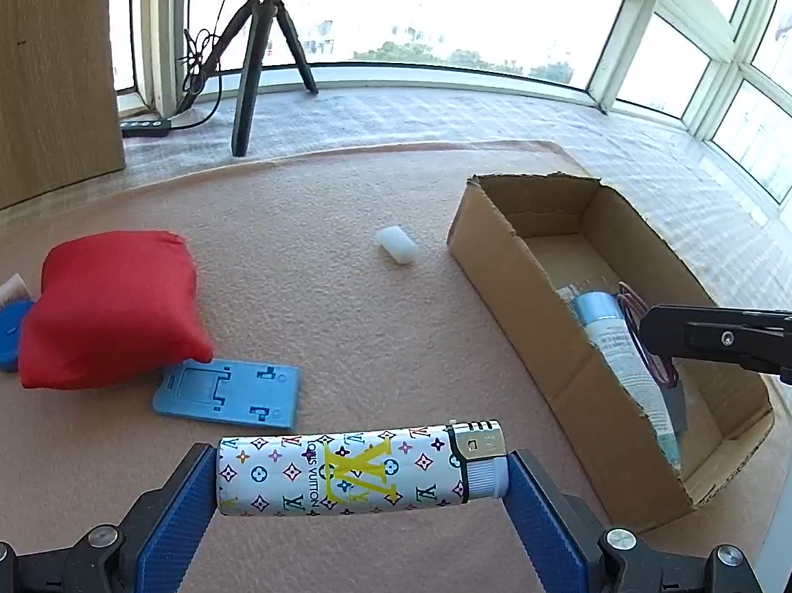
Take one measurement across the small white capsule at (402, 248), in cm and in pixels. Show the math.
Actual span: about 3.4 cm
Edge pixels: (382, 229), (415, 261)
Apparent span = sqrt((415 - 382)^2 + (261 - 229)^2) = 46 px
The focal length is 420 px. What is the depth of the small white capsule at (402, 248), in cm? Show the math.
Distance from the camera = focal length * actual span / apparent span = 420 * 3.4 / 46 = 31.0 cm
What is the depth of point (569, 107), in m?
0.687
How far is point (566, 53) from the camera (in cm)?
64.8
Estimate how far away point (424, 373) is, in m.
0.245
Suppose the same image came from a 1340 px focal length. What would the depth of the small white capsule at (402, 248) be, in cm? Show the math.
Distance from the camera = focal length * actual span / apparent span = 1340 * 3.4 / 46 = 99.0 cm
